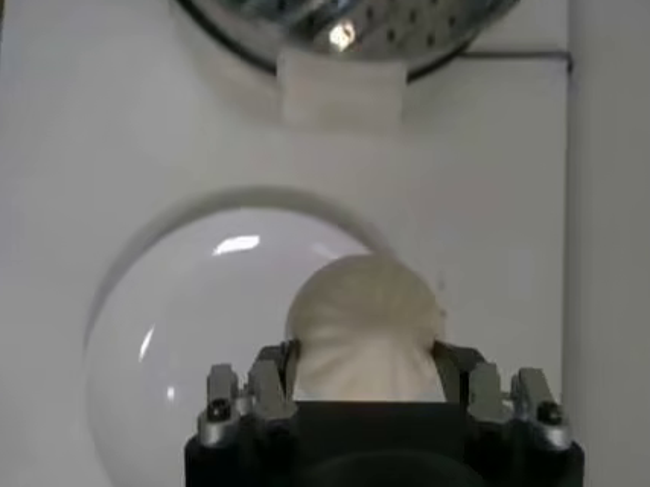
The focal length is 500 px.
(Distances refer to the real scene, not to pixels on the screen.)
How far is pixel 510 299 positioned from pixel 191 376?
1.132 ft

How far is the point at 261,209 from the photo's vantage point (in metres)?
0.480

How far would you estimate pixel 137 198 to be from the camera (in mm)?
482

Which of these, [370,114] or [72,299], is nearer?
[370,114]

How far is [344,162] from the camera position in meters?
0.519

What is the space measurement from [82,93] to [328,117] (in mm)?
283

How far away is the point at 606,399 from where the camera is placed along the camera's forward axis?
521 millimetres

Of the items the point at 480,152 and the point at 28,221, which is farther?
the point at 480,152

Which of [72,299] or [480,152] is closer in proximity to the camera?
[72,299]

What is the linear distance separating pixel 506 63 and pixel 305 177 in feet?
0.881

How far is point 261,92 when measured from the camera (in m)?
0.507

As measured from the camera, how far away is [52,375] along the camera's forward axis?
46.3cm

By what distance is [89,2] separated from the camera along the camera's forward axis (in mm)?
482

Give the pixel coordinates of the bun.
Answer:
(364, 327)

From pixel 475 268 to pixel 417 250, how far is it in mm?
69

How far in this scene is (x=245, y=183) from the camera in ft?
1.642

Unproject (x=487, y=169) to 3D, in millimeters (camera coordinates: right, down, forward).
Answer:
(181, -82, 546)

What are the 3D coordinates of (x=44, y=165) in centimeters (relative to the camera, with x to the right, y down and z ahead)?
(-26.0, -7.3, 46.9)
